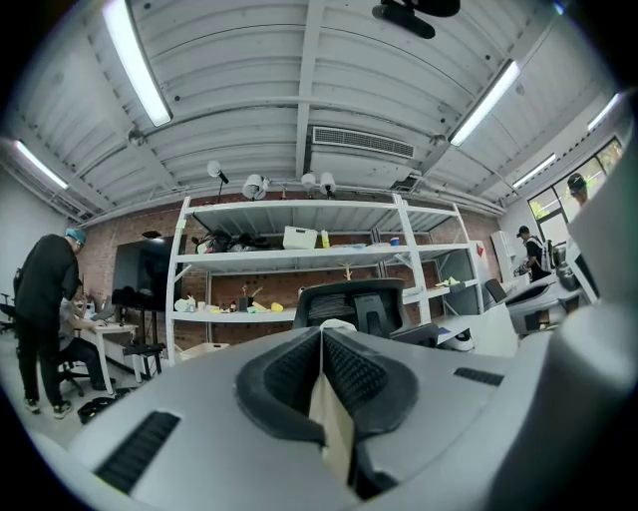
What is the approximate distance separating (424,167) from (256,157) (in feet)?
7.91

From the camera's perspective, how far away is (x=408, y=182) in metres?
1.96

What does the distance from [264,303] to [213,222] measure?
37.78 inches

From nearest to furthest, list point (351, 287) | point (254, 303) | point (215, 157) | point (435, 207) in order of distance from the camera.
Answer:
point (351, 287) < point (254, 303) < point (215, 157) < point (435, 207)

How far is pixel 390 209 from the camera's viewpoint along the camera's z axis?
4.144ft

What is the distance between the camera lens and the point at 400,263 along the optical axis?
1814 millimetres

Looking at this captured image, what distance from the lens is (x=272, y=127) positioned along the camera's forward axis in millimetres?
1314

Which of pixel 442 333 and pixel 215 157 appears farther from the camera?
pixel 215 157

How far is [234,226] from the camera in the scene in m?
1.38

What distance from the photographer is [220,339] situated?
1.31m

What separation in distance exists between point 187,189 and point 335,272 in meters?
2.25

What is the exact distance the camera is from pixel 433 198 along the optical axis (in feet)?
6.87

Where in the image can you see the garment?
(333,429)

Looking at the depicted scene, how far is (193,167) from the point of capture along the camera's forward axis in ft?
5.06

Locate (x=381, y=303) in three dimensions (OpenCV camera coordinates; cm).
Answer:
(12.8, 10.0, 29.0)

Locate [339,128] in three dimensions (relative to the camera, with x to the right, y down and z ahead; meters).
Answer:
(0.229, -1.444, 1.403)

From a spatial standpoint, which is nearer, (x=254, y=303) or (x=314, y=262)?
(x=254, y=303)

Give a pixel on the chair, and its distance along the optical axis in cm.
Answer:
(355, 303), 29.3 cm

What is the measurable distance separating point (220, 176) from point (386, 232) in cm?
201.3
